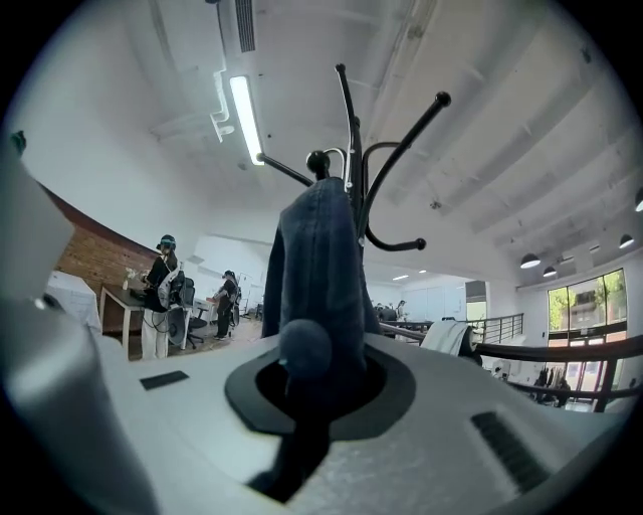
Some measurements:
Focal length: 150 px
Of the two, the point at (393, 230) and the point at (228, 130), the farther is the point at (393, 230).
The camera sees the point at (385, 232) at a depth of 3.05 metres.
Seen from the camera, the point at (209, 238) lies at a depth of 3.05 metres.
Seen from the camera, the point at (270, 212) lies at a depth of 3.01 metres.
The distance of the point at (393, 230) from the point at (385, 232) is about 0.21 metres.
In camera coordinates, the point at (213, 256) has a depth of 3.28 metres.
